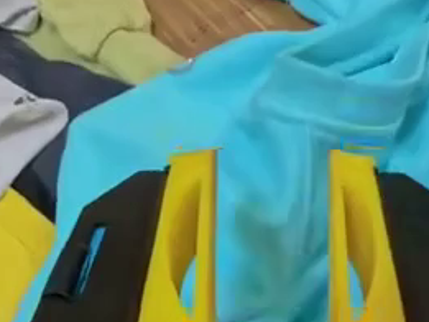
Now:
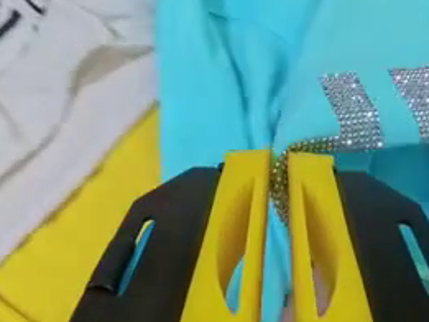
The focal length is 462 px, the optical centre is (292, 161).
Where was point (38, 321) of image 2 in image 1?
out of view
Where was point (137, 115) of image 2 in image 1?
out of view
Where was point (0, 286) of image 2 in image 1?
out of view
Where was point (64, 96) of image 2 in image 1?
out of view
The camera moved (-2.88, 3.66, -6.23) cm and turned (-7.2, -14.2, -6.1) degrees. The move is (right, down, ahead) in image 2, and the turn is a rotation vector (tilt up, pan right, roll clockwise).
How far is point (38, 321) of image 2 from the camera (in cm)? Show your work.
Match in image 1: out of view, so can't triangulate
Depth by eye ~ 37.7 cm
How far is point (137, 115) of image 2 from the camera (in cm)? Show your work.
Match in image 1: out of view, so can't triangulate
Depth by eye ~ 42.2 cm
